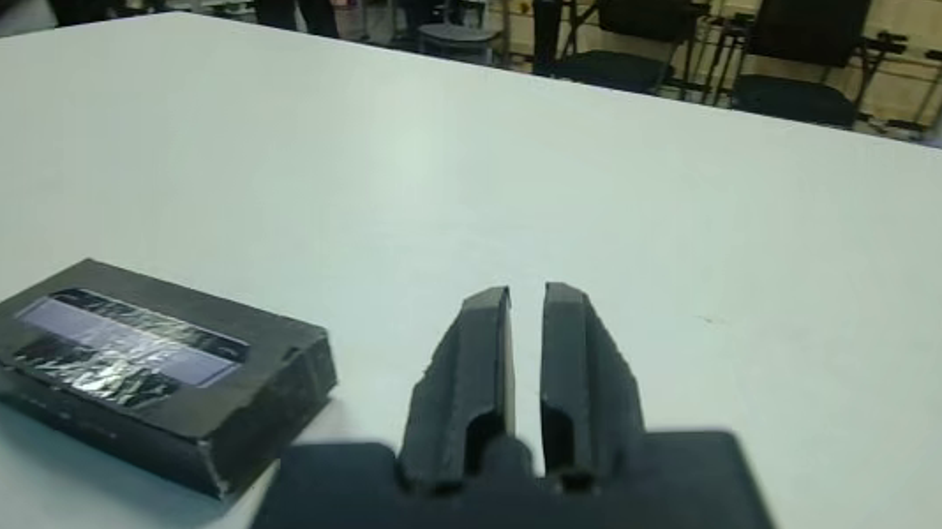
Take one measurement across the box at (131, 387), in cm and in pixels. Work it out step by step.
Actual span ≈ 6.1 cm
Endpoints: (112, 454), (162, 283)
Apparent span = √((162 - 112)² + (454 - 283)²) = 178 px
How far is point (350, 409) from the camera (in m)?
0.187
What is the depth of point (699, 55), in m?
2.502
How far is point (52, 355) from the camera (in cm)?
15.9
